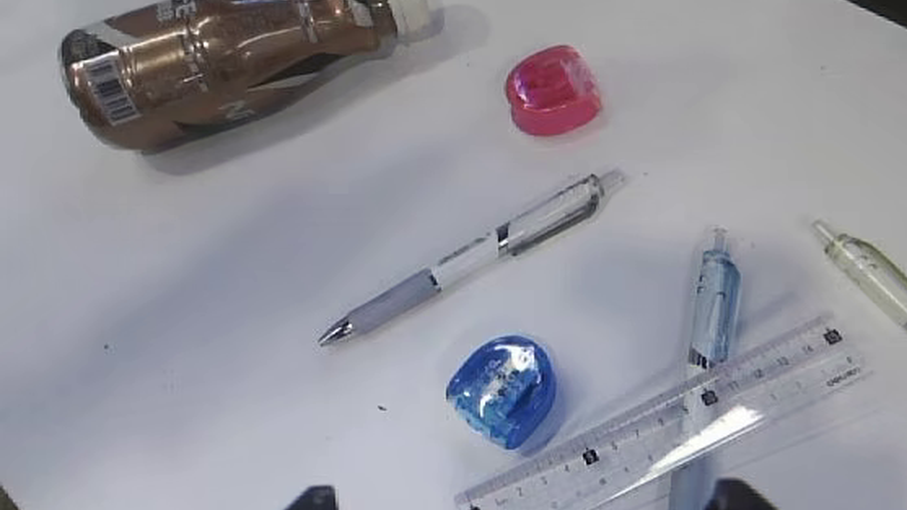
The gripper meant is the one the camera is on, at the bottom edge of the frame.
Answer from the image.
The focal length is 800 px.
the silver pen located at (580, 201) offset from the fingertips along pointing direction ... 0.24 m.
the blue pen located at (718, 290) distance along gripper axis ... 0.20 m.
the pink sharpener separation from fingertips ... 0.28 m.
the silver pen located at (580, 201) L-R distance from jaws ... Right: 0.03 m.
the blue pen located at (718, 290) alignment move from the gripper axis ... Right: 0.08 m and down: 0.04 m.
